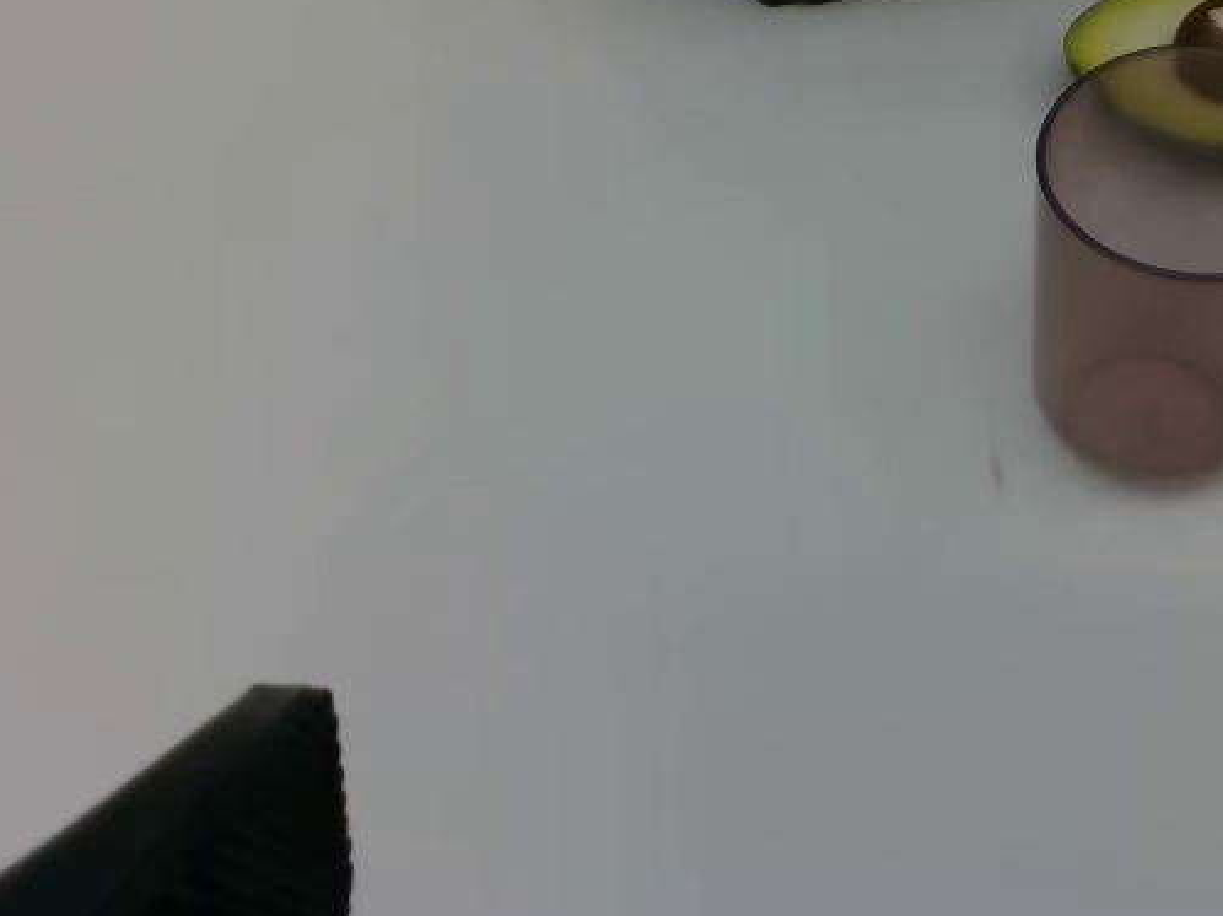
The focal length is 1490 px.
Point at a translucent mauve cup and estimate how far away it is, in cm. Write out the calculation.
Position in the image: (1197, 217)
Edges: (1195, 476), (1207, 49)
Apparent size = sqrt((1207 - 1195)^2 + (476 - 49)^2) = 427 px
Physical size: about 10.1 cm
Distance from the camera = focal length * physical size / apparent size = 1490 * 10.1 / 427 = 35.2 cm
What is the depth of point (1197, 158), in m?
0.336
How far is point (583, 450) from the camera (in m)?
0.388
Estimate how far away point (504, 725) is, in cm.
34.5
